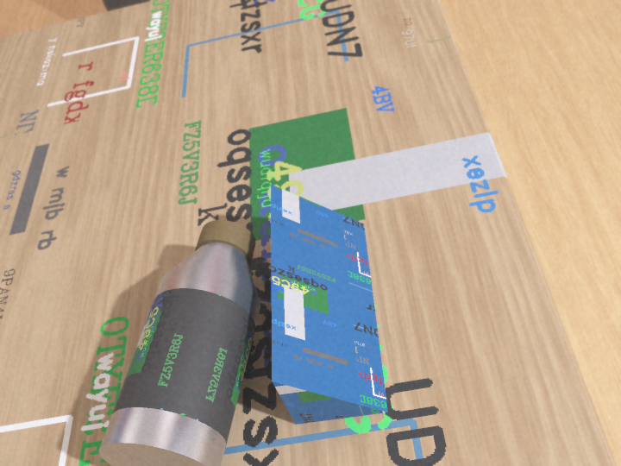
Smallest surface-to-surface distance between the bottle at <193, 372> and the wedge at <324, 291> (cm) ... 1.1
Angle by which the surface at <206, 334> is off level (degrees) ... 34
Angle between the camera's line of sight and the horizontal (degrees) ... 49
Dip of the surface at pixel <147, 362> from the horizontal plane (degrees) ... 15
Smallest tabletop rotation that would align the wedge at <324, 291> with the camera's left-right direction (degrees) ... 87
